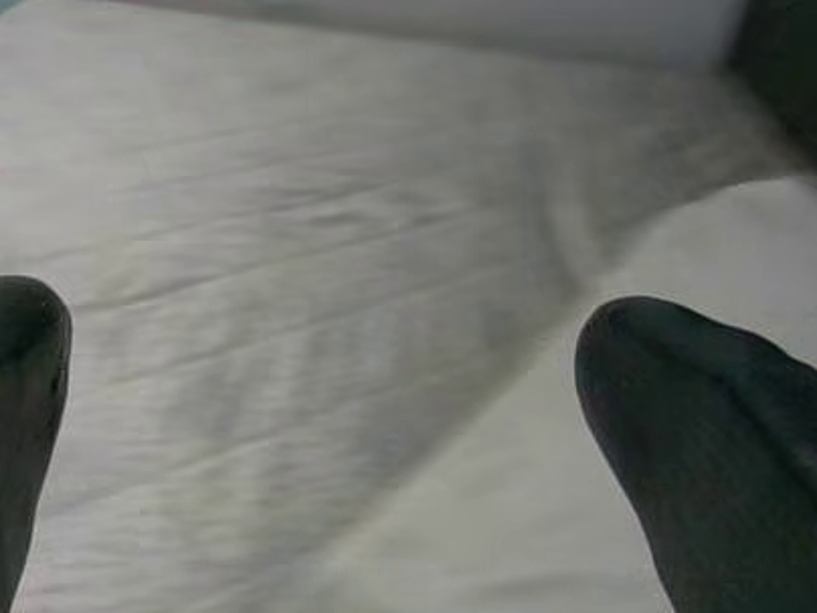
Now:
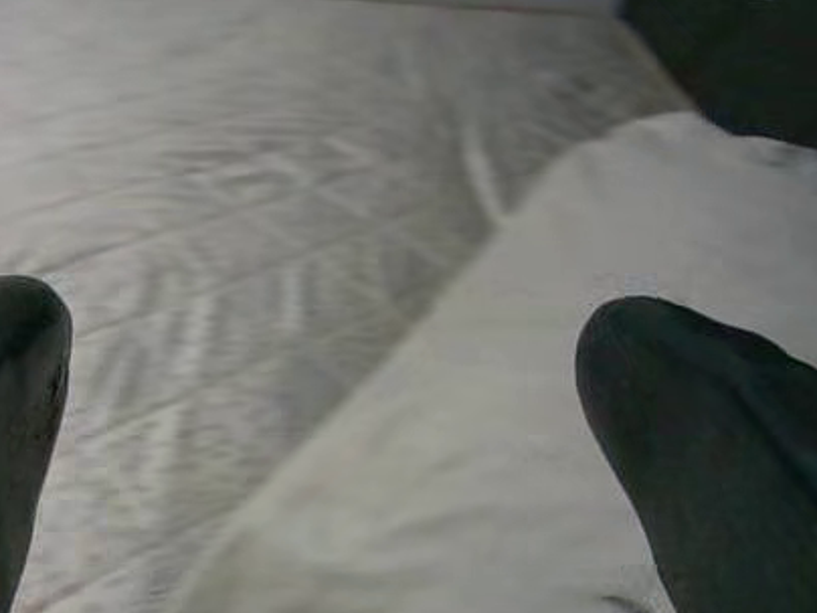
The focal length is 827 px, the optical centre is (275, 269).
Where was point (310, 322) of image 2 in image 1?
[396, 368]
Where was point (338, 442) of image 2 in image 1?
[429, 494]
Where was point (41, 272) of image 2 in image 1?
[136, 298]
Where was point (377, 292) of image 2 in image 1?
[463, 342]
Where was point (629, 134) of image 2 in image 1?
[731, 198]
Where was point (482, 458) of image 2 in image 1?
[575, 524]
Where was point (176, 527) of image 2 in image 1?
[259, 562]
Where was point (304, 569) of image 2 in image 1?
out of view
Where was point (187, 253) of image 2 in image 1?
[276, 291]
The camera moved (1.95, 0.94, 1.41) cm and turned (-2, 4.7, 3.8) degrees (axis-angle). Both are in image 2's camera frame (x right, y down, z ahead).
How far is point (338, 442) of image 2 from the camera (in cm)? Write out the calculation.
In image 1: (429, 494)
Lens distortion: small
With the camera's turn undone = (429, 494) rotated by (2, -4.7, -3.8) degrees = (372, 452)
Disparity in x = 372 - 338 = 34 px
Pixels from centre = 372 - 275 = 97 px
Depth = (focal length * move right - pixels from centre * move ahead) / disparity = (827 * 1.95 - 97 * 1.41) / 34 = (1612.65 - 136.77) / 34 = 1475.88 / 34 = 43.4 cm
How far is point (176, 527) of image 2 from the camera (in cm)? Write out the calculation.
In image 1: (259, 562)
Lens distortion: small
With the camera's turn undone = (259, 562) rotated by (2, -4.7, -3.8) degrees = (210, 534)
Disparity in x = 210 - 176 = 34 px
Pixels from centre = 210 - 275 = -65 px
Depth = (focal length * move right - pixels from centre * move ahead) / disparity = (827 * 1.95 - (-65) * 1.41) / 34 = (1612.65 - (-91.65)) / 34 = 1704.3 / 34 = 50.1 cm
